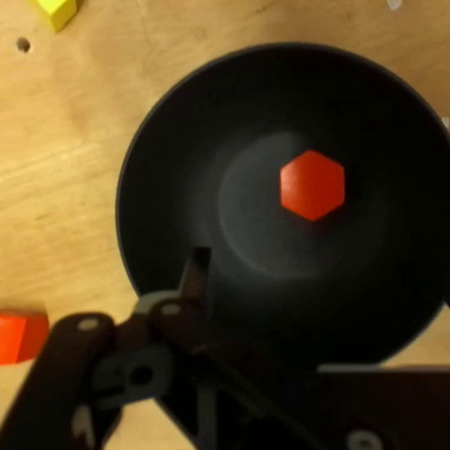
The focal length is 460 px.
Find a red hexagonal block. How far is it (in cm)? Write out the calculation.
Pixel: (313, 185)
Edges: (312, 150), (312, 220)
Size in the image = 220 − 150 = 70 px
True size ≈ 3.7 cm
Depth = focal length × true size ÷ size in the image = 460 × 3.7 ÷ 70 = 24.3 cm
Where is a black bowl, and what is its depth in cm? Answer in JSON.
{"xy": [251, 300], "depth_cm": 28.6}
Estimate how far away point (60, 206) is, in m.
0.31
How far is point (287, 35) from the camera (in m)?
0.27
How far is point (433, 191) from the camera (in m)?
0.23
